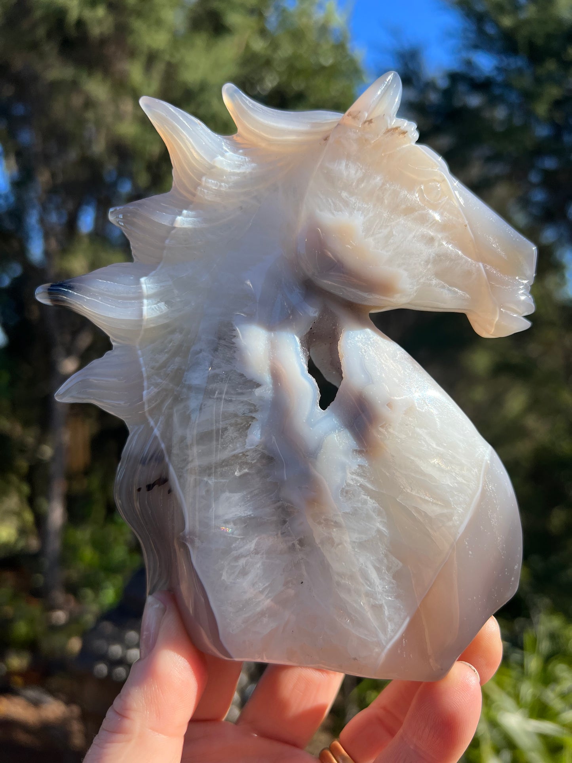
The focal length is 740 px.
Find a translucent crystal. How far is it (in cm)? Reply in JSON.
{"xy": [253, 420], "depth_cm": 20.6}
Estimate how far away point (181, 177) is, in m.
0.218
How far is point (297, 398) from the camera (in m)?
0.202
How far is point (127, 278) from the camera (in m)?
0.216
